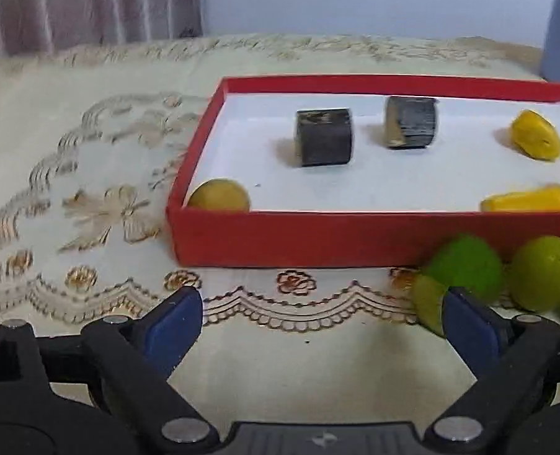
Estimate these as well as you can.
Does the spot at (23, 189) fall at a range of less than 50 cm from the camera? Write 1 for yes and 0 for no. 1
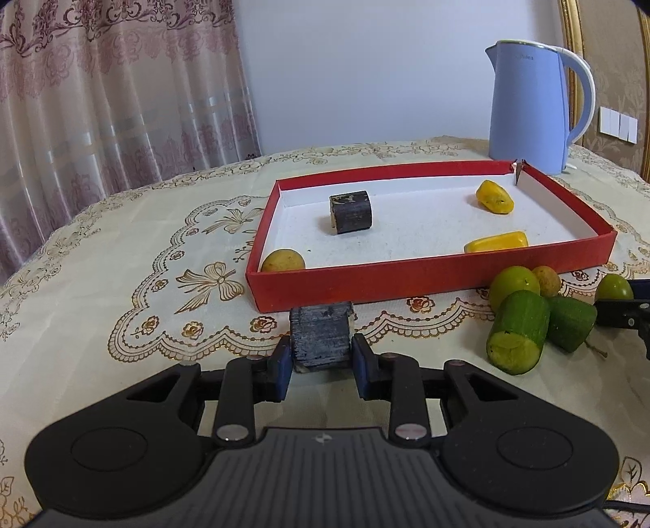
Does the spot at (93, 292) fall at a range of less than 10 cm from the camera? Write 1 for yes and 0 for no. 0
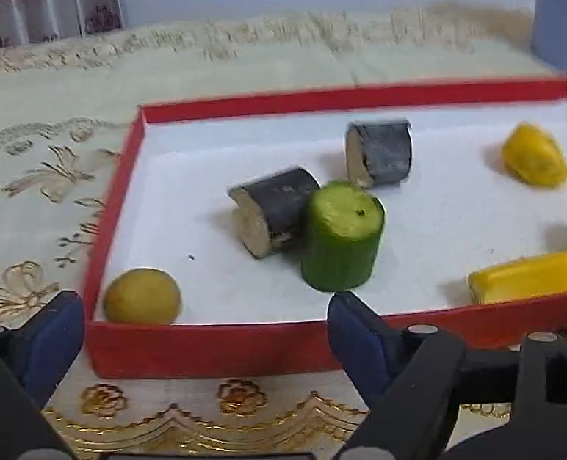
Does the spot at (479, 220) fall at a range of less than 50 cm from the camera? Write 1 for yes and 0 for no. 1
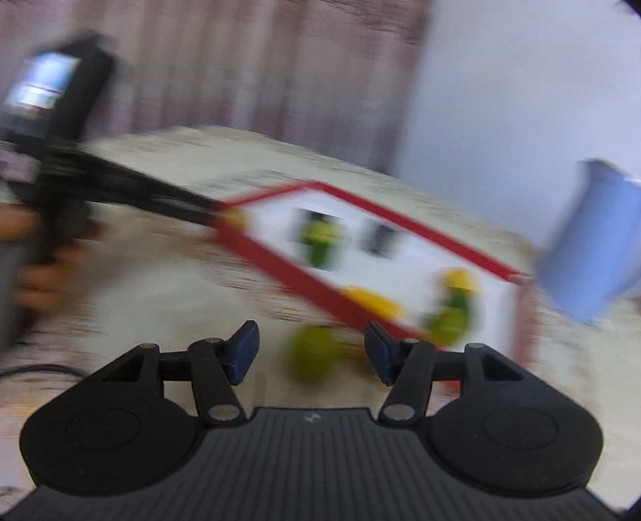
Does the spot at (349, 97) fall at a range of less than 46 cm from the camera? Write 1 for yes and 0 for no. 0
